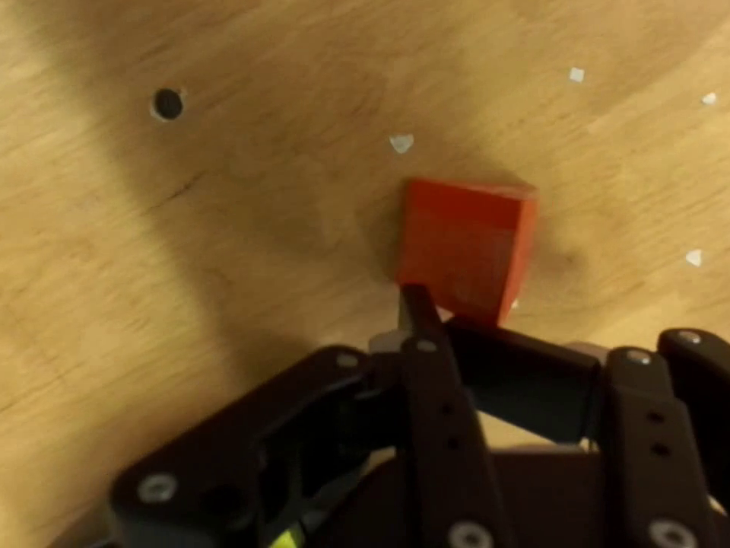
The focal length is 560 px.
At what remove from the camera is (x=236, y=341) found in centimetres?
19.7

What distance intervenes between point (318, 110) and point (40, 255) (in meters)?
0.10

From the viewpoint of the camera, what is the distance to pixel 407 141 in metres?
0.19

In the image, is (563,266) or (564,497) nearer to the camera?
(564,497)

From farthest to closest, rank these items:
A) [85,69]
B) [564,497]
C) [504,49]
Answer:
[504,49]
[85,69]
[564,497]

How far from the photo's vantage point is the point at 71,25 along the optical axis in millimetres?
160

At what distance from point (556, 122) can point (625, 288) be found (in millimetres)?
70

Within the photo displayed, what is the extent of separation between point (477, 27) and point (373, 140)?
0.158ft

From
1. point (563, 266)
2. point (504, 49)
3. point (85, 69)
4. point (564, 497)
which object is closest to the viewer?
point (564, 497)

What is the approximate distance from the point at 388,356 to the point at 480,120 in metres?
0.10

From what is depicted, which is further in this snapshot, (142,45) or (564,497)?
(142,45)

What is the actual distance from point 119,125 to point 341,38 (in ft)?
0.24

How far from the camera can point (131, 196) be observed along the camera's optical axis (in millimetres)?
177

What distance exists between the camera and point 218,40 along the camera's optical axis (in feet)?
0.55

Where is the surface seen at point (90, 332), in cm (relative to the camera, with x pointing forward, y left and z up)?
(18.7, 9.4, -2.0)

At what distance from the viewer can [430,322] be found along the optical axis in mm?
139

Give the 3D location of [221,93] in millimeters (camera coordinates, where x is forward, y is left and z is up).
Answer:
(173, 45, 57)

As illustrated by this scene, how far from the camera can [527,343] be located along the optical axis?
137 mm

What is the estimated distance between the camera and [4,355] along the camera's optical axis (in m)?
0.18

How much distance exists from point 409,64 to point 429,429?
129 mm

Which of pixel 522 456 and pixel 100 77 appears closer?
pixel 522 456

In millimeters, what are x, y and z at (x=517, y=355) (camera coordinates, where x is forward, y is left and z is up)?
(126, -34, -18)

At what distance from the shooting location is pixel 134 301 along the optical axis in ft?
0.61
